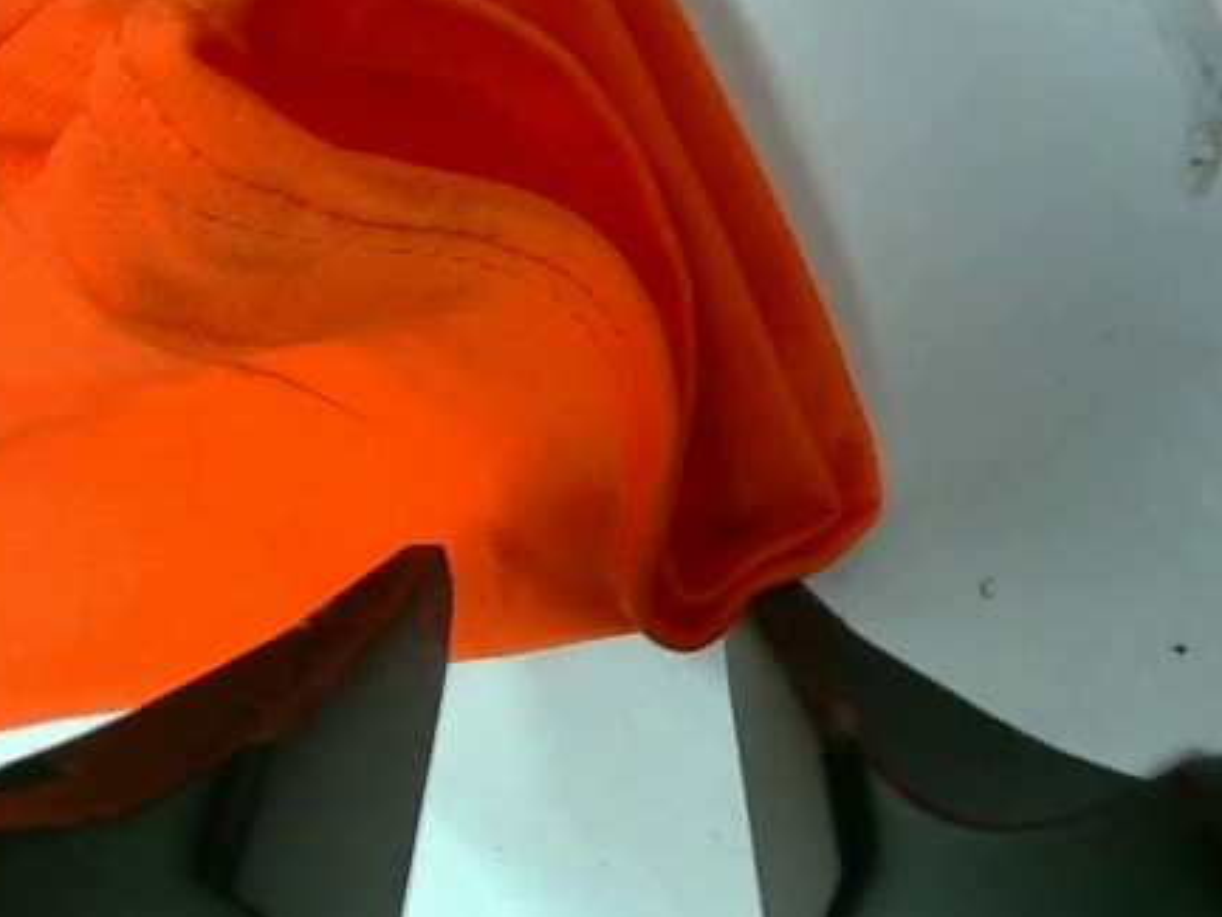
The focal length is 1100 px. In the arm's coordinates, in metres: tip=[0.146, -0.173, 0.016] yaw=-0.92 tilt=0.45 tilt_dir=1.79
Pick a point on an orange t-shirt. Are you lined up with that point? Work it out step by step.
Orange t-shirt: at (246, 325)
Where the gripper would land: (581, 575)
Offset right in the picture ~ -0.036 m
Offset up in the picture ~ 0.039 m
Picture right, in the arm's axes = (cos(yaw), sin(yaw)) = (cos(-0.92), sin(-0.92)) = (0.606, -0.796)
Picture up, in the arm's axes = (-sin(yaw), cos(yaw)) = (0.796, 0.606)
Move = offset right * picture right + offset up * picture up = -0.036 * (0.606, -0.796) + 0.039 * (0.796, 0.606) = (0.009, 0.052) m
Goal = tip + move = (0.146, -0.173) + (0.009, 0.052) = (0.155, -0.121) m
Length of the move = sqrt(0.009**2 + 0.052**2) = 0.053 m
Lined up (within 0.02 m)? 0.053 >= 0.02, so no
